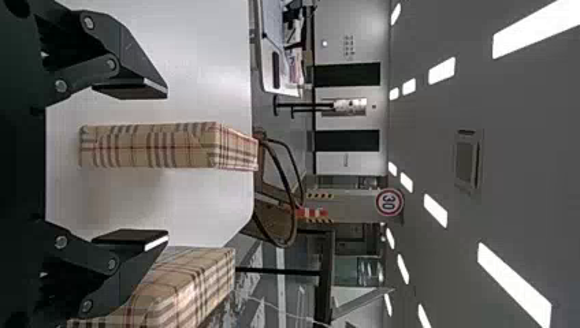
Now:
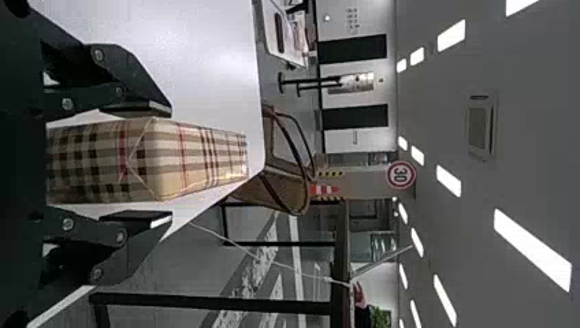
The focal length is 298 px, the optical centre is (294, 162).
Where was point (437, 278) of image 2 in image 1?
[421, 307]
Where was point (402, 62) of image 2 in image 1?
[395, 90]
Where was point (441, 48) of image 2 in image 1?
[432, 81]
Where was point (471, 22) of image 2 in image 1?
[460, 60]
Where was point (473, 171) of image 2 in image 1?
[460, 203]
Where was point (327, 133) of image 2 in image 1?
[318, 154]
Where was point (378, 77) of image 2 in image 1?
[371, 103]
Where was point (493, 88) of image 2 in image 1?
[479, 124]
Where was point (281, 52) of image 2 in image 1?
[276, 88]
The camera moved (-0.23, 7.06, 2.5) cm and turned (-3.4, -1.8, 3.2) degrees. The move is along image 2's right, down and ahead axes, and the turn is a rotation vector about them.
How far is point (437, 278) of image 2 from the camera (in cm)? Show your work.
In image 1: (421, 307)
Lens distortion: small
Without the rotation = (421, 307) rotated by (3.4, 1.8, -3.2) degrees = (436, 280)
Shift in y = 280 - 278 = 2 px, too small to triangulate
Estimated depth: about 606.8 cm
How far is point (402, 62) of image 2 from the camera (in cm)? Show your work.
In image 1: (395, 90)
Lens distortion: small
Without the rotation = (395, 90) rotated by (3.4, 1.8, -3.2) degrees = (403, 64)
Shift in y = 64 - 62 = 2 px, too small to triangulate
Estimated depth: about 868.5 cm
